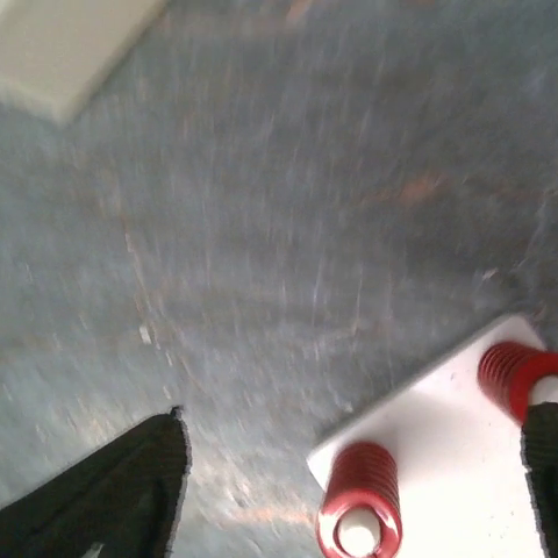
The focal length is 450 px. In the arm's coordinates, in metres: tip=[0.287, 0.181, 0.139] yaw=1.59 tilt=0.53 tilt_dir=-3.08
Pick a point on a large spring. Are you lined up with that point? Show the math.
Large spring: pixel (358, 526)
Where the gripper would land: (353, 361)
Gap right in the picture ≈ 0.002 m
Gap up in the picture ≈ -0.045 m
Picture right, in the arm's axes = (cos(yaw), sin(yaw)) = (cos(1.59), sin(1.59)) = (-0.019, 1.000)
Picture up, in the arm's axes = (-sin(yaw), cos(yaw)) = (-1.000, -0.019)
Move = gap right × picture right + gap up × picture up = 0.002 × (-0.019, 1.000) + (-0.045) × (-1.000, -0.019) = (0.045, 0.003) m
New position = tip + move = (0.287, 0.181) + (0.045, 0.003) = (0.332, 0.184) m
Length of the move = √(0.045² + 0.003²) = 0.045 m
Lined up (within 0.02 m)? 0.045 ≥ 0.02, so no
